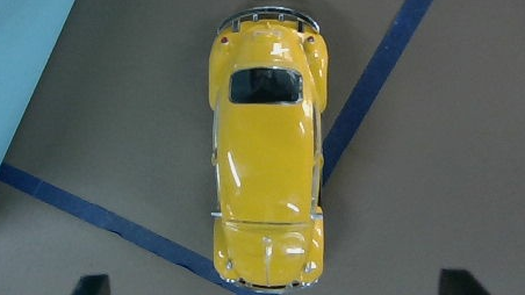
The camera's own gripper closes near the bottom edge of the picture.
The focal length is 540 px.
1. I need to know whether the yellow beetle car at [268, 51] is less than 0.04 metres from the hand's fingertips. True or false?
false
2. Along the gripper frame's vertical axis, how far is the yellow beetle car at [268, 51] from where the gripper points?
0.070 metres up
